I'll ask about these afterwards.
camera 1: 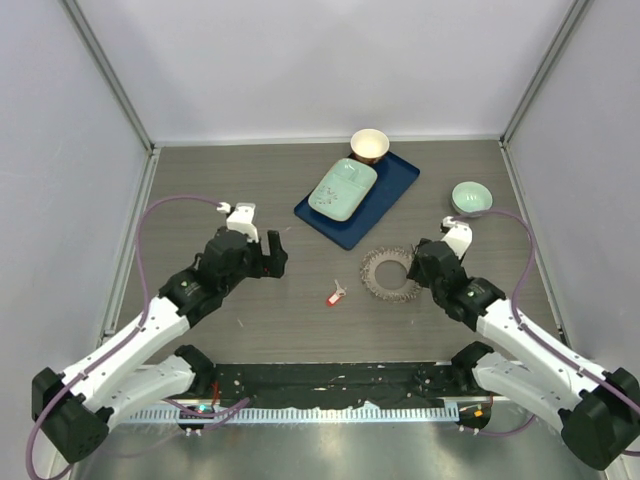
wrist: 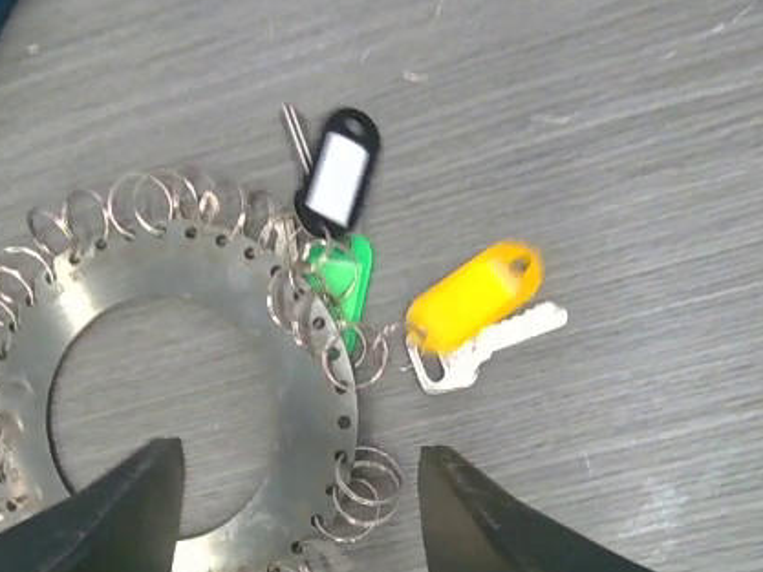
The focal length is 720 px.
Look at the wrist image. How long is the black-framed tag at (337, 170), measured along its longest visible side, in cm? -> About 4.4 cm.
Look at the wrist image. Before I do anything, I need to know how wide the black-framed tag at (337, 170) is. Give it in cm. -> About 1.9 cm.
